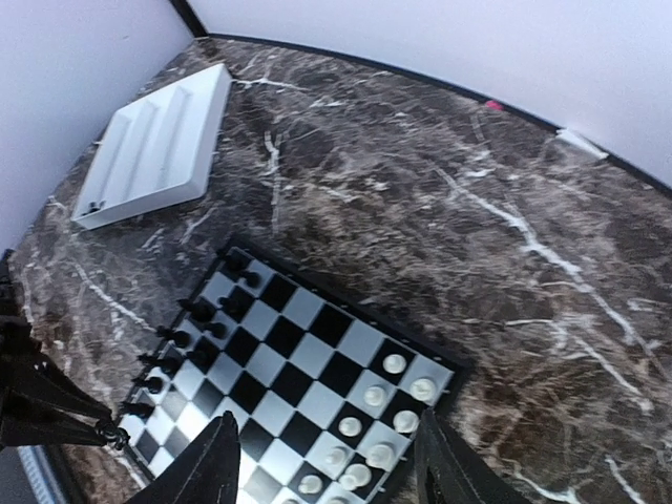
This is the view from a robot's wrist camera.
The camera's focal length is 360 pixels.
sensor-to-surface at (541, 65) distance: 31.6 cm.
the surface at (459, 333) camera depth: 29.3 cm.
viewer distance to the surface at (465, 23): 34.0 cm.
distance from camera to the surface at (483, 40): 34.5 cm.
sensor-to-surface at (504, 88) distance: 38.2 cm.
